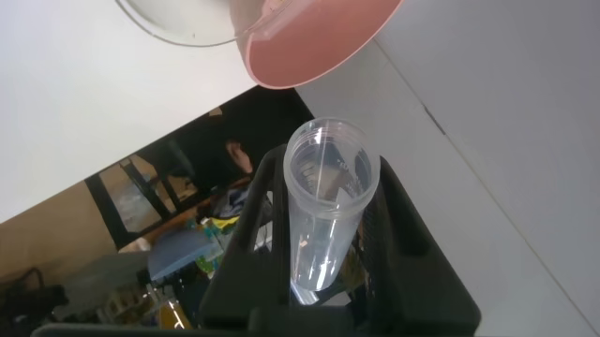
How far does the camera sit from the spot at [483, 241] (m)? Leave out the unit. 0.418
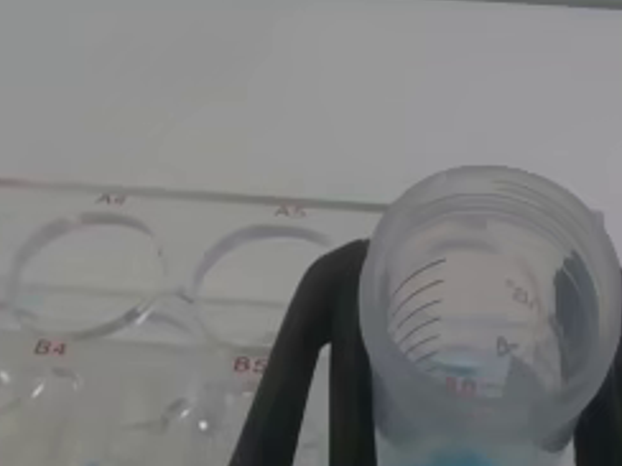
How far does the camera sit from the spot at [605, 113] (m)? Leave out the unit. 0.287
